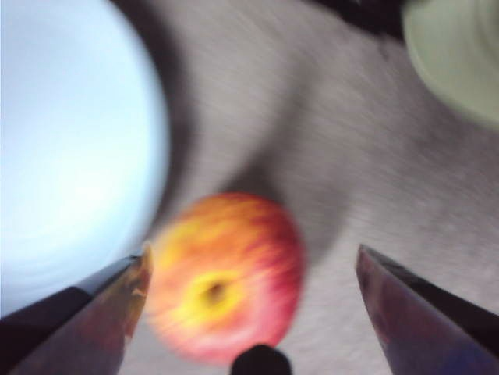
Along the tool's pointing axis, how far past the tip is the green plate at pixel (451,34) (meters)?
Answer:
~0.043 meters
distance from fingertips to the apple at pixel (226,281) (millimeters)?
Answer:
~20 millimeters
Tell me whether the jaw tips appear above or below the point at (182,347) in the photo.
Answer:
above
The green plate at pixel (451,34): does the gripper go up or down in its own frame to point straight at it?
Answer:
up
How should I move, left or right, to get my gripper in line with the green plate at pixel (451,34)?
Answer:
right
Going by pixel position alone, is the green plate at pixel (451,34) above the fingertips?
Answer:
yes
